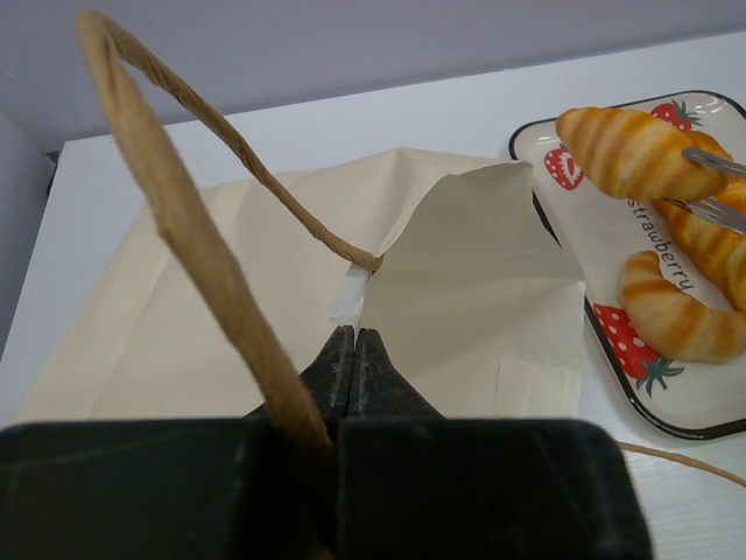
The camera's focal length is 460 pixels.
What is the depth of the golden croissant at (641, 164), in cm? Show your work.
True size ≈ 6.7 cm
Endpoints: (641, 111), (641, 201)
Apparent size = 201 - 111 = 90 px
Depth = focal length * true size / apparent size = 460 * 6.7 / 90 = 34.2 cm
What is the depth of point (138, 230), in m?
0.49
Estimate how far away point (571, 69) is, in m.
0.58
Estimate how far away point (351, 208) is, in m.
0.47
